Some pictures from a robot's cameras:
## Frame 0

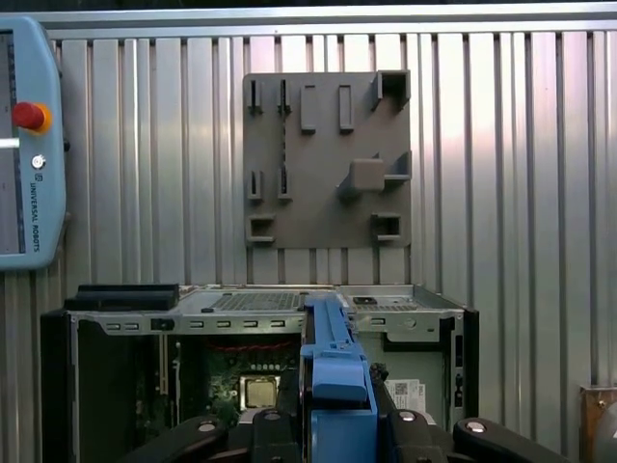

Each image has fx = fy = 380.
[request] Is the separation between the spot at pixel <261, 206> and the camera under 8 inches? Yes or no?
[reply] No.
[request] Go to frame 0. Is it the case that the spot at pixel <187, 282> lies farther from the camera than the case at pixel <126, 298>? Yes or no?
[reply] Yes.
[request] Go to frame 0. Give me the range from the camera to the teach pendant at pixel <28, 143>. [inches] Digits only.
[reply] 17.2
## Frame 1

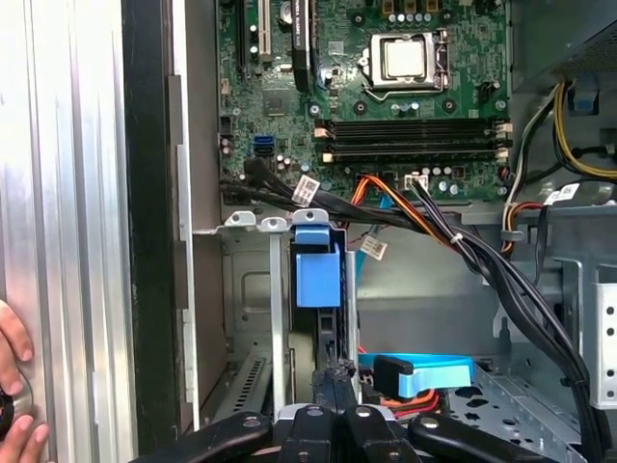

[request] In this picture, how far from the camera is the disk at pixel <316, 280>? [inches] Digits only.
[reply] 7.4
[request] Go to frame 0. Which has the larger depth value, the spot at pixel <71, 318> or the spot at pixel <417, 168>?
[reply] spot at pixel <417, 168>
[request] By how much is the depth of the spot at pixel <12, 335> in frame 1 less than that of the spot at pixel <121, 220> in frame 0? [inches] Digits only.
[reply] 5.3
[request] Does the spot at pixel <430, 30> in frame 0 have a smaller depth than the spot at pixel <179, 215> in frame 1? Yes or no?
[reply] No.
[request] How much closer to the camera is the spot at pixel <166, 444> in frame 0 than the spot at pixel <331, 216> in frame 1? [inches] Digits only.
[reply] 6.7
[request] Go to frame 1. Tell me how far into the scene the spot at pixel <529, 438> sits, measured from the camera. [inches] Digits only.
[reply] 9.1
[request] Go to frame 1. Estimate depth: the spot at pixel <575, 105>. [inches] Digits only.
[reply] 13.0
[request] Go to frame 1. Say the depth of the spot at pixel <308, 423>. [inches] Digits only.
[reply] 4.2
